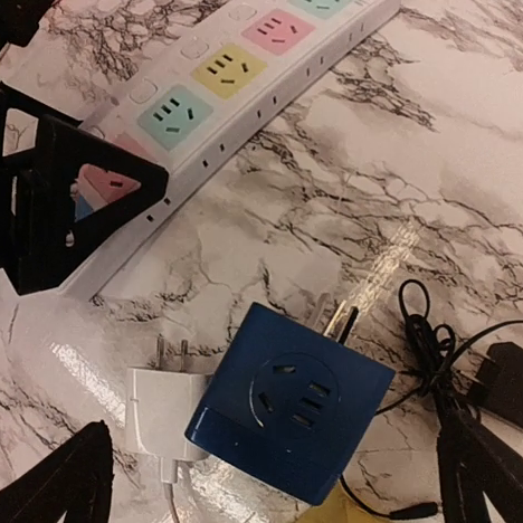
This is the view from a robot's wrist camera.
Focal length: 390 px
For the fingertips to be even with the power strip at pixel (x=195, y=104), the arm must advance 15.4 cm.
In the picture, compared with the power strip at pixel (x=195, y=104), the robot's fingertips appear lower.
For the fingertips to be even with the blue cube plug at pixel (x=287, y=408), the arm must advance 3.0 cm.
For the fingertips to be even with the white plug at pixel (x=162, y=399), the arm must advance 5.7 cm.
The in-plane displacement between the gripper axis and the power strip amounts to 4.0 cm left and 7.3 cm up.
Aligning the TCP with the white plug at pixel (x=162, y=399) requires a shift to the left.
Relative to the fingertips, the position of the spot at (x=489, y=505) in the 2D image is lower.
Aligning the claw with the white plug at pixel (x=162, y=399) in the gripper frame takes 4.9 cm left and 4.5 cm down.
